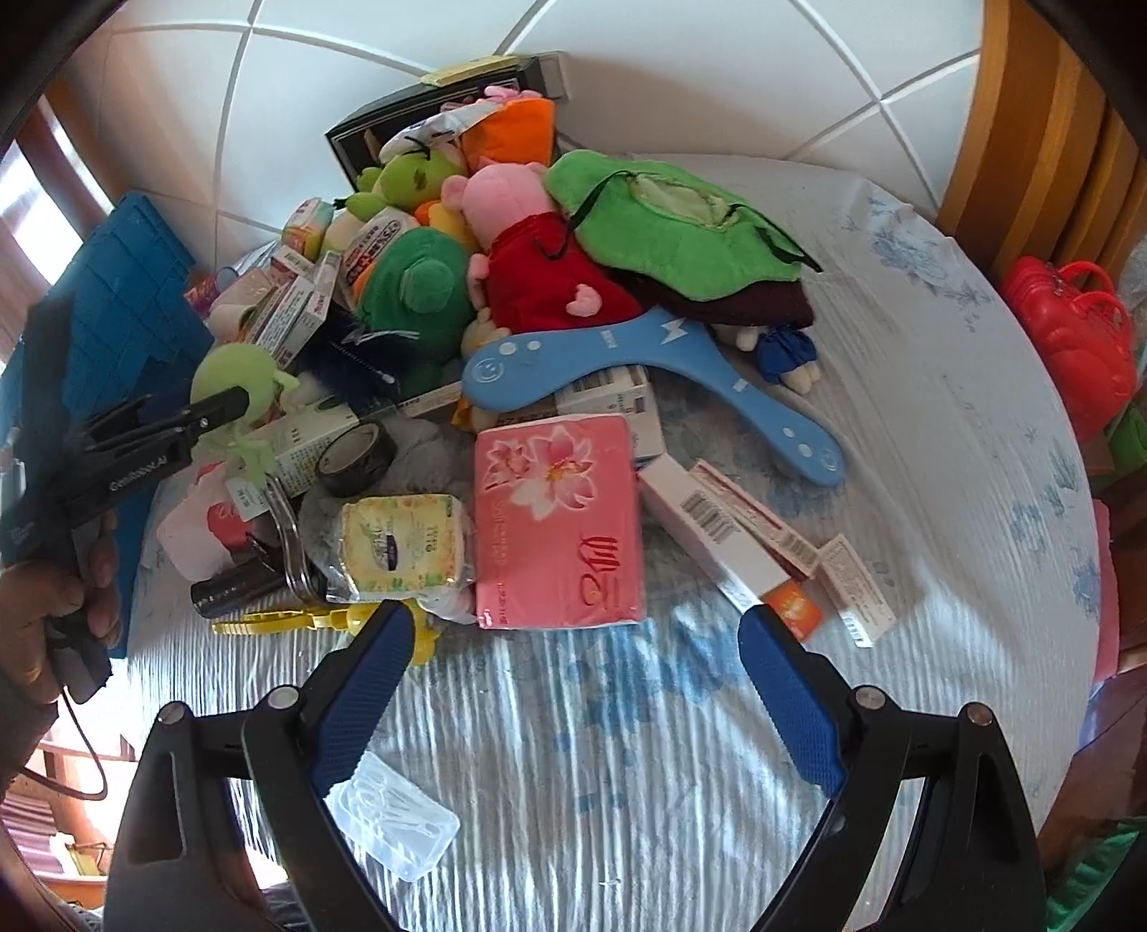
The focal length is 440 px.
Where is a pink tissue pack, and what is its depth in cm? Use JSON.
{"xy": [555, 487], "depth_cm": 23.6}
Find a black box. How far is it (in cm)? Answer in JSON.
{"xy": [356, 140], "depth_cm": 39.0}
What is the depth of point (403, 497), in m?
0.23
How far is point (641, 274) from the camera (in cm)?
28.9
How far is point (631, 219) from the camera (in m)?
0.28
